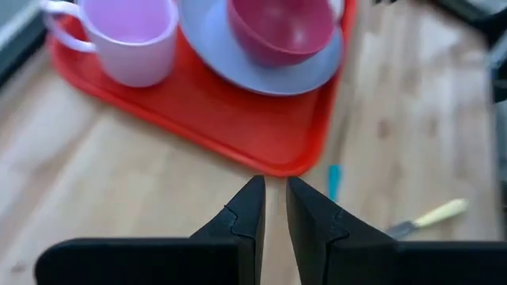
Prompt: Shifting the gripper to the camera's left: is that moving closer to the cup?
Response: yes

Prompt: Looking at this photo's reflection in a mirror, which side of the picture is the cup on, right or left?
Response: right

